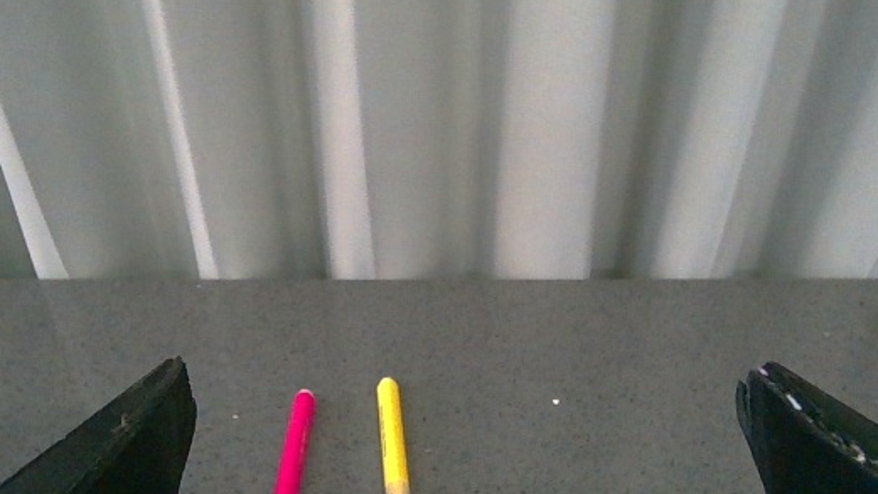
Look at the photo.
[request] Tell me whether the pink pen seen at <287, 493> is above or below the gripper axis in the wrist view, and how far.
[reply] 28.2 centimeters down.
[request] Is 80 centimeters more than the distance from the fingertips to the yellow marker seen at <395, 467>?
[reply] Yes
[request] In which lateral direction, left or right, does the pink pen seen at <287, 493> sit relative to the gripper?
[reply] Left, judging by the image.
[request] what's the forward distance to the pink pen seen at <287, 493> from the fingertips along the tool axis
[reply] Around 20.6 centimeters forward.
